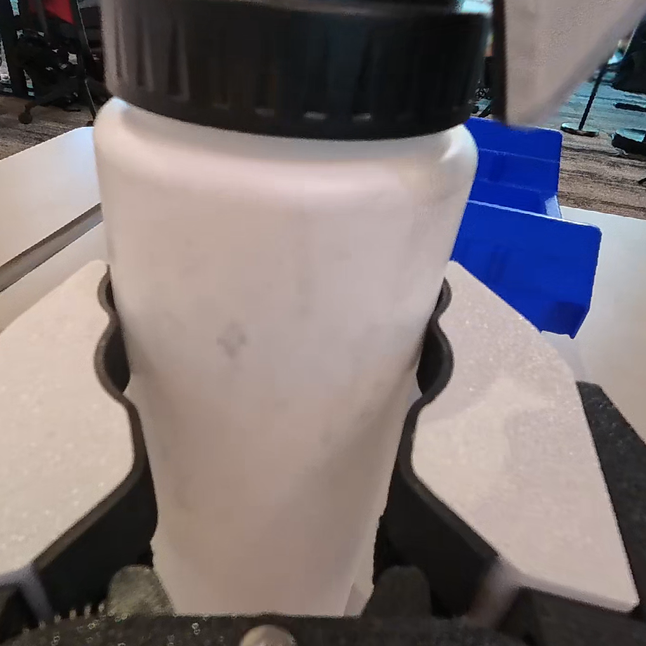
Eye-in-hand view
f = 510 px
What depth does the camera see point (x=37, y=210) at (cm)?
43.8 cm from the camera.
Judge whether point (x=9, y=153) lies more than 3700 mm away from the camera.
No
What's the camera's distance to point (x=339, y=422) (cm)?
10.1 cm from the camera.
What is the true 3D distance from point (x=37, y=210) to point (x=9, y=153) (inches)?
89.9 in
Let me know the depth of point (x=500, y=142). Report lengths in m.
Close to 0.465 m.
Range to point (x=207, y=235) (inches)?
Around 2.9 in.
